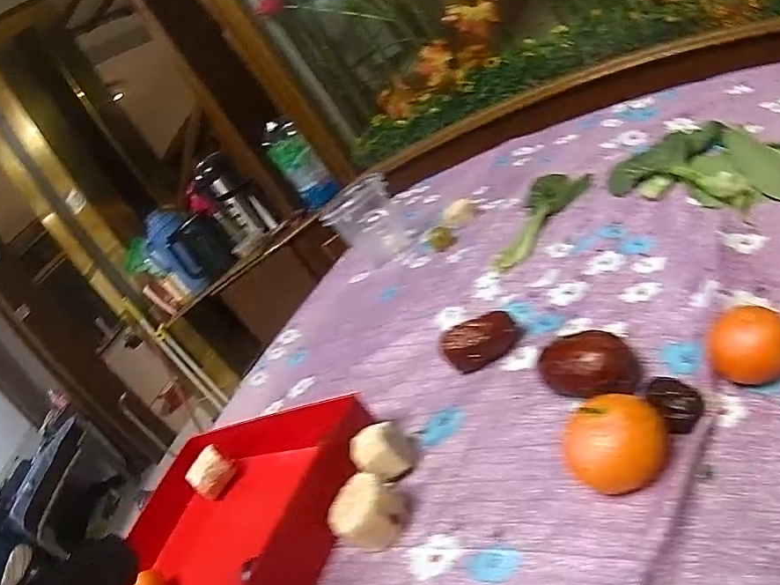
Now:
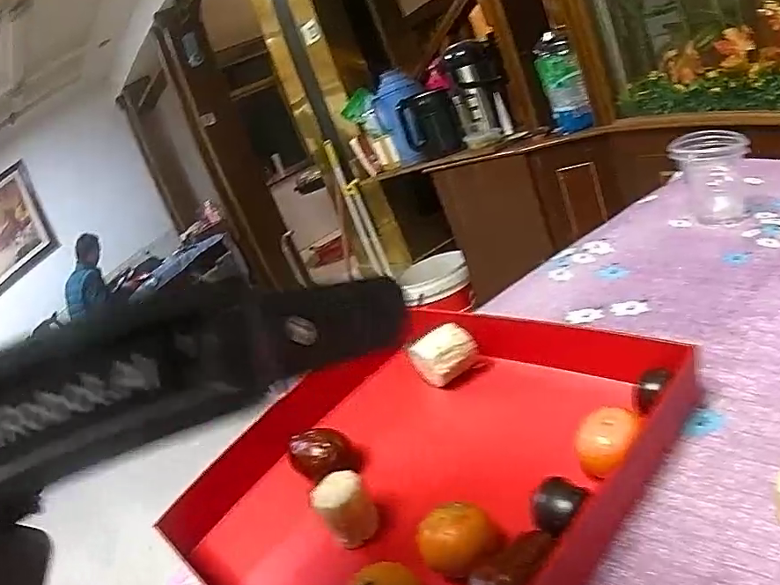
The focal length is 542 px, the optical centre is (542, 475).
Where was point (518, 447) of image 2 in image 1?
[213, 551]
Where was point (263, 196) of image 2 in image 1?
[98, 366]
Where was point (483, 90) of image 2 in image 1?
[239, 195]
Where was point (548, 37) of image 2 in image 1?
[271, 126]
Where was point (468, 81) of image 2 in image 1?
[224, 193]
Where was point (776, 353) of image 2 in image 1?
[389, 379]
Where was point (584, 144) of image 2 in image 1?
hidden
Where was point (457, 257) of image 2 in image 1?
hidden
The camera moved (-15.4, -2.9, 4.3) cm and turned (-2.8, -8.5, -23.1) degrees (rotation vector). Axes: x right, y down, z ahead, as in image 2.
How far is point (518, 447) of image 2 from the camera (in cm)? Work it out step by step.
Same point in image 1: (213, 551)
Lens distortion: too large to triangulate
Depth by eye ≈ 28.8 cm
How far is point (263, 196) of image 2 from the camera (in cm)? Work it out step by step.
Same point in image 1: (98, 366)
Lens distortion: too large to triangulate
Depth by eye ≈ 297.4 cm
